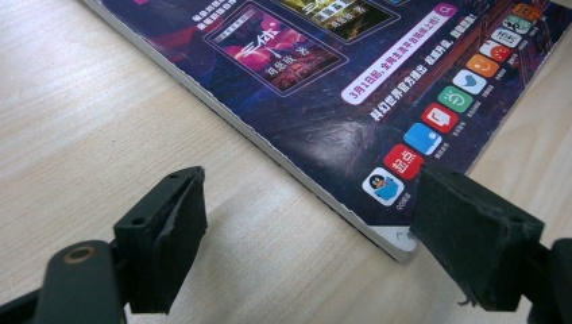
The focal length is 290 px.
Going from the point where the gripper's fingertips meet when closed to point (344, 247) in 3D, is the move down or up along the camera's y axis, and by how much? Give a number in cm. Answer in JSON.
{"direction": "down", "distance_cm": 2.5}

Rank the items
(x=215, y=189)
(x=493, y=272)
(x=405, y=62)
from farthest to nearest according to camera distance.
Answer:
(x=405, y=62) → (x=215, y=189) → (x=493, y=272)

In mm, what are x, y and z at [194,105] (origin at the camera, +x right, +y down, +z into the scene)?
(-42, -26, 138)

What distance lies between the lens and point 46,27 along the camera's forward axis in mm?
164

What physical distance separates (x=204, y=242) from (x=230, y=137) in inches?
1.85

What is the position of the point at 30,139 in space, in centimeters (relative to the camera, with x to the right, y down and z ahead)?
(-11.1, -1.0, 12.6)

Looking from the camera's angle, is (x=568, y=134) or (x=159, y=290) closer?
(x=159, y=290)

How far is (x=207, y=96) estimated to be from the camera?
133 mm

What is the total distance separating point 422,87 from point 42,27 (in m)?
0.208

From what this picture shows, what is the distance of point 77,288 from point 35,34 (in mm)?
177

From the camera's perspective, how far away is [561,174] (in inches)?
4.83

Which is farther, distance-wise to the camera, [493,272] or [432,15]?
[432,15]

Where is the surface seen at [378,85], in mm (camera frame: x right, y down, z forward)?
(44, -36, 137)

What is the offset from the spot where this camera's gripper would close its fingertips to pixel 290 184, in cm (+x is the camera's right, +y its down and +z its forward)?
(-0.8, 0.3, 0.6)

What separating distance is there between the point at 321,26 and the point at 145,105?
0.329 feet

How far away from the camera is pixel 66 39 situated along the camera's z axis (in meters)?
0.160

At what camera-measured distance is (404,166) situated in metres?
0.115

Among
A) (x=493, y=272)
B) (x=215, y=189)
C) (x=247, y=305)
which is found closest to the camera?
(x=493, y=272)

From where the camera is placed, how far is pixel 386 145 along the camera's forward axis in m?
0.120

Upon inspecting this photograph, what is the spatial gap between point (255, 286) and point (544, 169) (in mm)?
130

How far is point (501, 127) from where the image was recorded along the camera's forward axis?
0.134m

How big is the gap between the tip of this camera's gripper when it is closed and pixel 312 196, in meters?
0.008

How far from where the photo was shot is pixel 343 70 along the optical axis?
14.1 cm

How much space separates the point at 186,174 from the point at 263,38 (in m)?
0.097

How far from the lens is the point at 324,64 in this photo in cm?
14.3

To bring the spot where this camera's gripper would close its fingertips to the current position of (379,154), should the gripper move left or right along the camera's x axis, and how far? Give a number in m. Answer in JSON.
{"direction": "right", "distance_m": 0.028}
